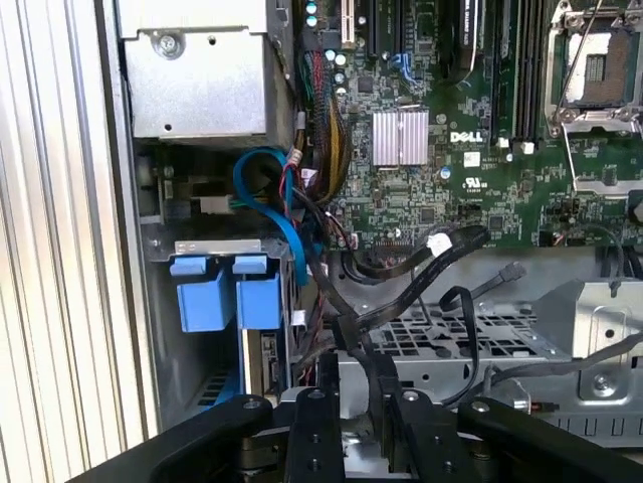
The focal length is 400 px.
which of the surface at (432, 274) and the surface at (23, 403) does the camera see from farther away
the surface at (23, 403)
The surface at (493, 162) is less than 40 cm from camera, true? Reply YES or NO.
YES
Need to know if the surface at (85, 230) is further from the camera than the surface at (513, 77). Reply YES or NO.
YES
Depth comparison between the surface at (25, 47) and the surface at (454, 370): which is farther?
the surface at (25, 47)
Determine the distance from the surface at (513, 77) to the surface at (432, 274). [cm]
19.1 cm
